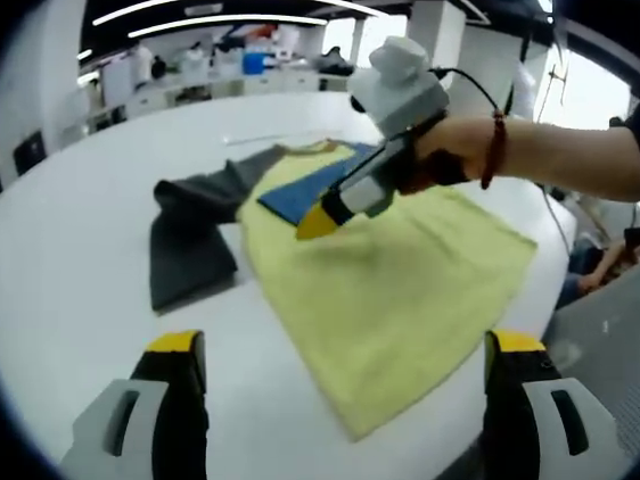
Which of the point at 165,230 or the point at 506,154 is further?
the point at 165,230

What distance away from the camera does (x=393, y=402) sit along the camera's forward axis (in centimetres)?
13.3

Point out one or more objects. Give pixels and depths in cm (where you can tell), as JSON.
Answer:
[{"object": "bench", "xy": [60, 261]}, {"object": "garment", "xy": [391, 266], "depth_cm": 22.8}]

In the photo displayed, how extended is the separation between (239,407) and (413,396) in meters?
0.119

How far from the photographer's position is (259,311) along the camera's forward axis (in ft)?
0.605

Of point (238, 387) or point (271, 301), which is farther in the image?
point (271, 301)

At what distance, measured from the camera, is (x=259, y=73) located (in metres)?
1.927

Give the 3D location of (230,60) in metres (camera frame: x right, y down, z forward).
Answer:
(-0.895, -1.666, 1.709)

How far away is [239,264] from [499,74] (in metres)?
5.013

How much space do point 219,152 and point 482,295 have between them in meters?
0.466

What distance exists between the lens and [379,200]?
187mm

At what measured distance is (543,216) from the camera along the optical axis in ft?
1.162

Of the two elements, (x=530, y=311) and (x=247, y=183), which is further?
(x=247, y=183)

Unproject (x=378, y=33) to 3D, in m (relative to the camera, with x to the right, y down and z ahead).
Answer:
(1.195, -4.686, 3.879)

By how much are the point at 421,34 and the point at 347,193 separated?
472.1 cm

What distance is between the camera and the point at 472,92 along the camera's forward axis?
3208mm

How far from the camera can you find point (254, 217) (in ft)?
0.873

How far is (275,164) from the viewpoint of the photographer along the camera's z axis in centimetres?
36.9
